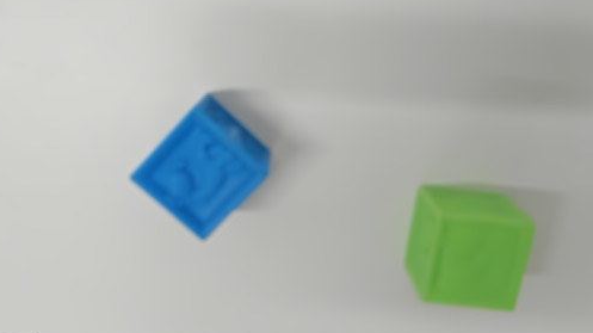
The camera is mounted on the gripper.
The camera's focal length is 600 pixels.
Which side of the blue cube near x=210, y=164, left or right in the camera view, faces away from the green cube near x=470, y=241?
Left.
For someone standing behind the camera and facing the same way, is the blue cube near x=210, y=164 to their left or right of the green cube near x=470, y=241?
Left.
If the photo were a map with north at the top, would the green cube near x=470, y=241 be south of the blue cube near x=210, y=164?
Yes.
